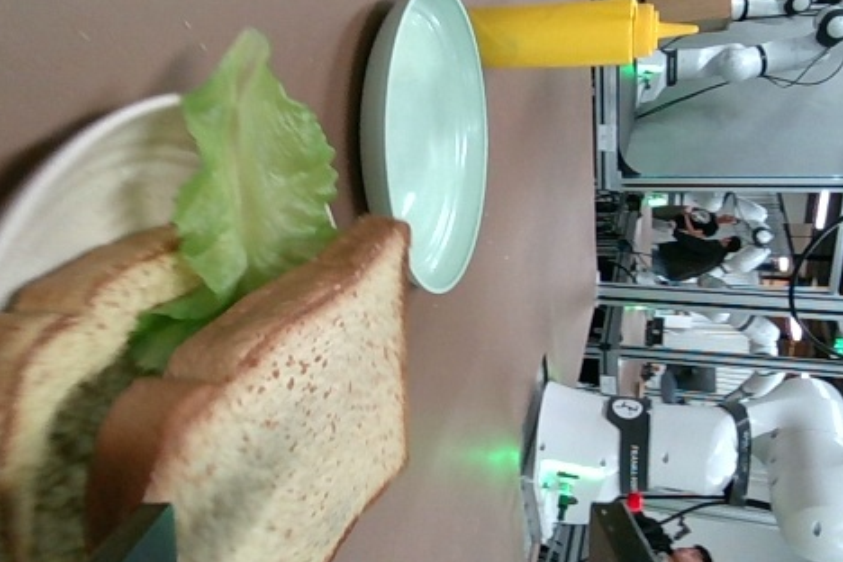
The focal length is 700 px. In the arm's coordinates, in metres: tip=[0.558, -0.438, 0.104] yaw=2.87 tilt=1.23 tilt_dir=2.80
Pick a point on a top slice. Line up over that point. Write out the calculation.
Top slice: pixel (285, 454)
Spot straight below the gripper: (221, 487)
Offset right in the picture ~ 0.029 m
Offset up in the picture ~ -0.003 m
Picture right, in the arm's axes = (cos(yaw), sin(yaw)) = (cos(2.87), sin(2.87)) = (-0.963, 0.268)
Picture up, in the arm's axes = (-sin(yaw), cos(yaw)) = (-0.268, -0.963)
Move = offset right * picture right + offset up * picture up = 0.029 * (-0.963, 0.268) + (-0.003) * (-0.268, -0.963) = (-0.027, 0.011) m
Goal = tip + move = (0.558, -0.438) + (-0.027, 0.011) = (0.531, -0.427) m
Distance to move = sqrt((-0.027)**2 + 0.011**2) = 0.029 m
Lined up before the move (within 0.02 m)? 0.029 >= 0.02, so no
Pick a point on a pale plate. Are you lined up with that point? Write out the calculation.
Pale plate: pixel (62, 206)
Spot straight below the gripper: (221, 487)
Offset right in the picture ~ 0.012 m (measured in the arm's xy plane; from this camera angle, the point appears left of the landing spot)
Offset up in the picture ~ 0.072 m
Picture right, in the arm's axes = (cos(yaw), sin(yaw)) = (cos(2.87), sin(2.87)) = (-0.963, 0.268)
Picture up, in the arm's axes = (-sin(yaw), cos(yaw)) = (-0.268, -0.963)
Move = offset right * picture right + offset up * picture up = 0.012 * (-0.963, 0.268) + 0.072 * (-0.268, -0.963) = (-0.031, -0.066) m
Goal = tip + move = (0.558, -0.438) + (-0.031, -0.066) = (0.527, -0.504) m
Distance to move = sqrt((-0.031)**2 + (-0.066)**2) = 0.073 m
Lined up (within 0.02 m)? 0.073 >= 0.02, so no
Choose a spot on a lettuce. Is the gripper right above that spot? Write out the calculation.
Lettuce: pixel (247, 186)
Spot straight below the gripper: (221, 487)
Offset right in the picture ~ 0.061 m
Offset up in the picture ~ 0.074 m
Picture right, in the arm's axes = (cos(yaw), sin(yaw)) = (cos(2.87), sin(2.87)) = (-0.963, 0.268)
Picture up, in the arm's axes = (-sin(yaw), cos(yaw)) = (-0.268, -0.963)
Move = offset right * picture right + offset up * picture up = 0.061 * (-0.963, 0.268) + 0.074 * (-0.268, -0.963) = (-0.079, -0.055) m
Goal = tip + move = (0.558, -0.438) + (-0.079, -0.055) = (0.479, -0.493) m
Distance to move = sqrt((-0.079)**2 + (-0.055)**2) = 0.096 m
Lined up (within 0.02 m)? 0.096 >= 0.02, so no
